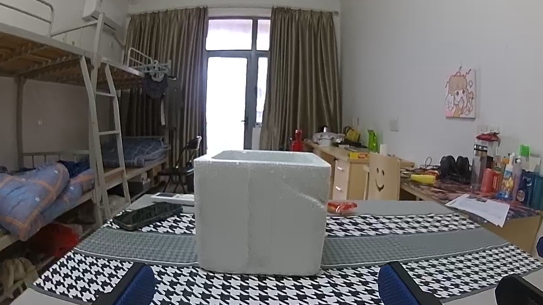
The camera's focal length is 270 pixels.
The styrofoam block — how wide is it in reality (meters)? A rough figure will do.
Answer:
0.17 m
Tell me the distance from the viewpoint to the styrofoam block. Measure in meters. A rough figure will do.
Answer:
0.34 m
